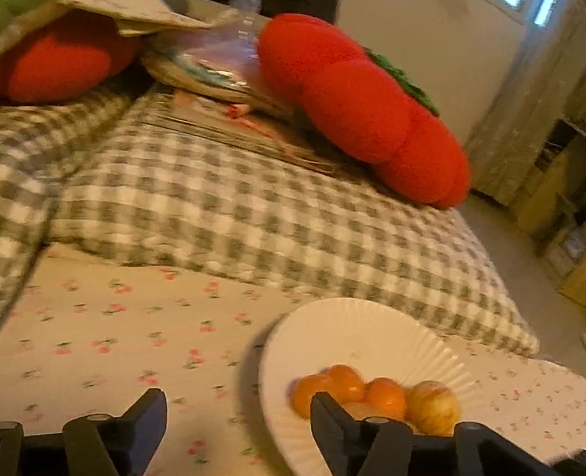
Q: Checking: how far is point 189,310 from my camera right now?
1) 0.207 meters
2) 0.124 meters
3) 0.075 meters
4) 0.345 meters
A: 4)
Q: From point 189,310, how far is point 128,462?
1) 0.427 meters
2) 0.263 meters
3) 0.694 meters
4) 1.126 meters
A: 2)
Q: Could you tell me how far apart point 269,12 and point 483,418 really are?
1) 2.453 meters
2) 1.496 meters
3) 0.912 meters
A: 3)
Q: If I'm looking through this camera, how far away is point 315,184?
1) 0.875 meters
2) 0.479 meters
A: 2)
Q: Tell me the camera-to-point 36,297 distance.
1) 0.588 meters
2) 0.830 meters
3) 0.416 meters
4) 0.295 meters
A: 4)
